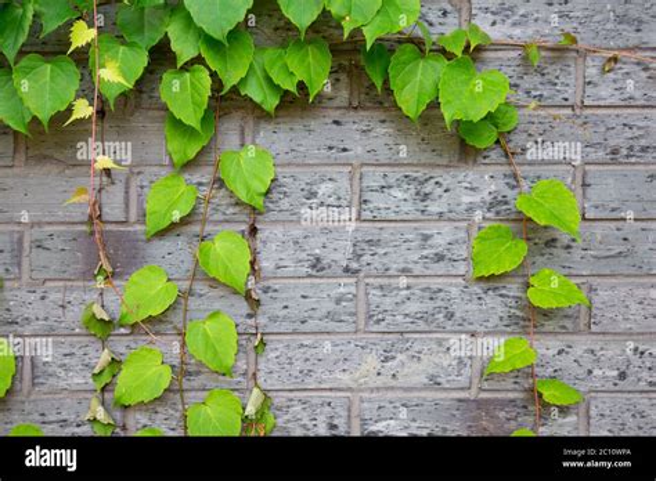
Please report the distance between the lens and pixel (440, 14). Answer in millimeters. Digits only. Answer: 1166
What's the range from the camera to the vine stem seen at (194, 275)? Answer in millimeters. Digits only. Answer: 1187
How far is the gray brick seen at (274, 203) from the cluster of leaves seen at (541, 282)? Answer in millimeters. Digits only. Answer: 298
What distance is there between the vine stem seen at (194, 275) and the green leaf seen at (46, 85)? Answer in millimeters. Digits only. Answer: 253
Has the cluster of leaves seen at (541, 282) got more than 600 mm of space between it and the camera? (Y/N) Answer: Y
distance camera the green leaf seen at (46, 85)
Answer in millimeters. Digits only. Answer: 1127
